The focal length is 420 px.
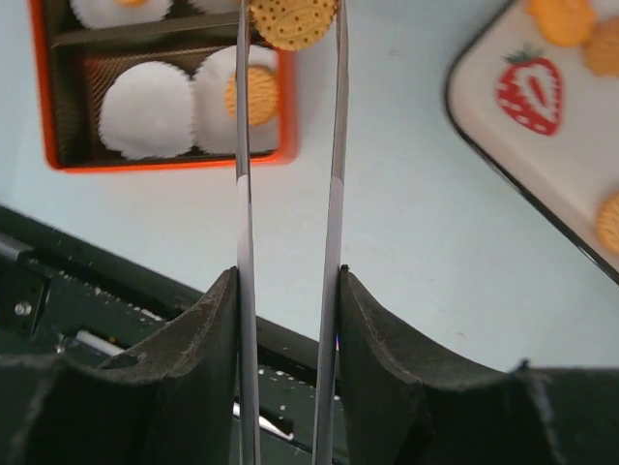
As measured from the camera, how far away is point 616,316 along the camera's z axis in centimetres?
33.1

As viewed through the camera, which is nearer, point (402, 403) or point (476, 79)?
point (402, 403)

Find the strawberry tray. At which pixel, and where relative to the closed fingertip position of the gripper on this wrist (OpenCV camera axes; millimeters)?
(558, 145), offset (194, -82, 169)

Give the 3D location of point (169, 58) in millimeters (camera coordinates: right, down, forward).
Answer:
(-119, -147, 347)

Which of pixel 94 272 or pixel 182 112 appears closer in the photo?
pixel 182 112

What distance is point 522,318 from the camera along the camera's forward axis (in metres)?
0.342

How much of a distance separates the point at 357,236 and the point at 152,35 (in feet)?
0.761

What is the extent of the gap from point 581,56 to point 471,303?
20.1cm

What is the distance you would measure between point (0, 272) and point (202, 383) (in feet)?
1.442

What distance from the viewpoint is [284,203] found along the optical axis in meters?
0.361

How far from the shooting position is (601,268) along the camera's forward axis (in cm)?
31.5

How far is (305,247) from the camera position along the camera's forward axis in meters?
0.363

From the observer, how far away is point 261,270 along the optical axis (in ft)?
1.221

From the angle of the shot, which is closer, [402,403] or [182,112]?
[402,403]

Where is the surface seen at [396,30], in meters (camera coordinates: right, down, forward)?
(0.068, -0.159, 0.329)

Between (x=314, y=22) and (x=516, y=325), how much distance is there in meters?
0.279

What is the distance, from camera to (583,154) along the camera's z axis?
1.039 feet

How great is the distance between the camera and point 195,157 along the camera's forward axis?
1.044ft
